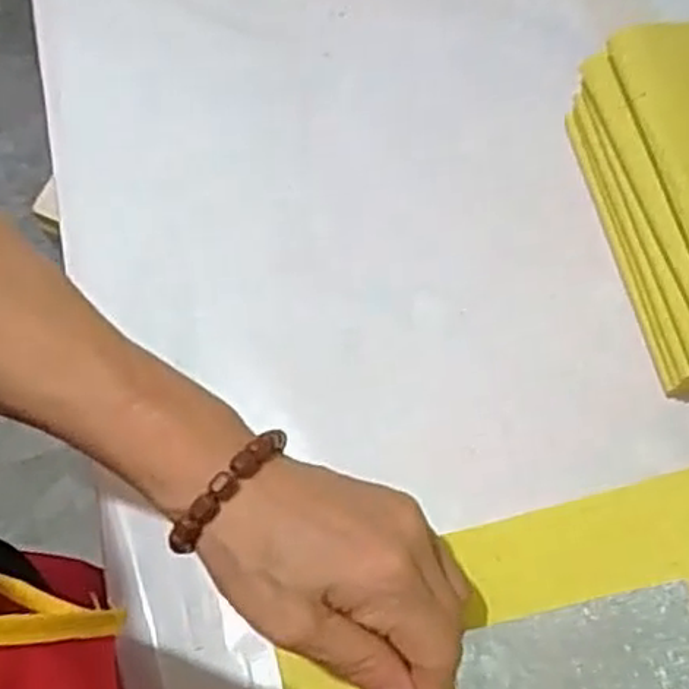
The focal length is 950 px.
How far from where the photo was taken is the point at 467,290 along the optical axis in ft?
1.60

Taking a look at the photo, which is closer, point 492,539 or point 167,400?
point 167,400

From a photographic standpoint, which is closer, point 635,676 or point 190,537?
point 190,537

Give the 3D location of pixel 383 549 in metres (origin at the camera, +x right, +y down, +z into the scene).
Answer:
(0.013, 0.067, 0.303)

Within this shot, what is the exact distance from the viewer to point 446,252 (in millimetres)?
498

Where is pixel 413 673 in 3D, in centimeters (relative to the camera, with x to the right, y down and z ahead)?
(2.3, 11.2, 31.5)

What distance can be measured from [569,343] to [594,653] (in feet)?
0.55

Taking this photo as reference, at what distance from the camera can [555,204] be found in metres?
0.51

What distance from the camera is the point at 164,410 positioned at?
12.79 inches

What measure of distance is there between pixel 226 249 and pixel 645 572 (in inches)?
10.44

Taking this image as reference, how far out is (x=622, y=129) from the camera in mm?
458

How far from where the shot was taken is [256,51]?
0.54 metres

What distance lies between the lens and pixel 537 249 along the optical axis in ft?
1.64

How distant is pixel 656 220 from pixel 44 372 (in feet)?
0.93

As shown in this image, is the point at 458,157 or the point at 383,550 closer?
the point at 383,550

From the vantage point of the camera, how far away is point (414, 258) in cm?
49.5

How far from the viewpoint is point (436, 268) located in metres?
0.49

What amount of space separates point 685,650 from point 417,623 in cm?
13.3

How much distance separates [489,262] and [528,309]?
3.3 cm

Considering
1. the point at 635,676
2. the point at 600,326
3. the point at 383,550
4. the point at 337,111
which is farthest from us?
the point at 337,111

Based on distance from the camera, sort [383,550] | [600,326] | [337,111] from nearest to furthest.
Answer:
1. [383,550]
2. [600,326]
3. [337,111]

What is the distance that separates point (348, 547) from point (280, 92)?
314 mm

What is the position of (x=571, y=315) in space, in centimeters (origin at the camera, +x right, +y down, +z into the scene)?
(11.7, -1.5, 48.4)
